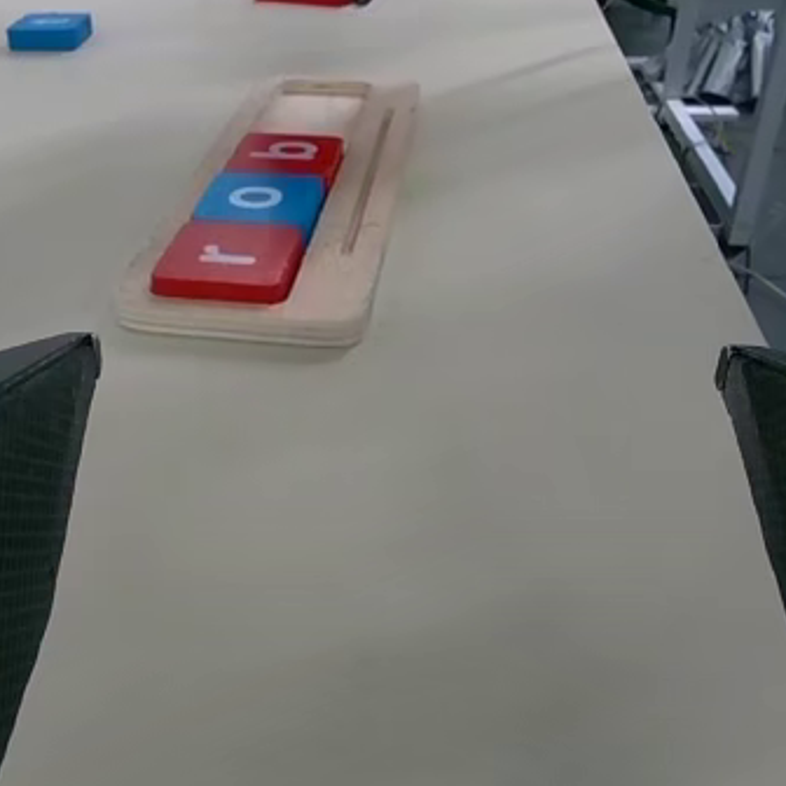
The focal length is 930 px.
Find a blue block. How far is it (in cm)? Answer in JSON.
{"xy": [242, 197], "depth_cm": 23.8}
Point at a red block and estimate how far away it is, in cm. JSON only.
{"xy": [211, 260], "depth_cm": 20.9}
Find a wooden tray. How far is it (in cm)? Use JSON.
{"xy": [326, 314], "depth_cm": 19.7}
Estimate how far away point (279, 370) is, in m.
0.190
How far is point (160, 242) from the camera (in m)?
0.227
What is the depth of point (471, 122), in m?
0.302
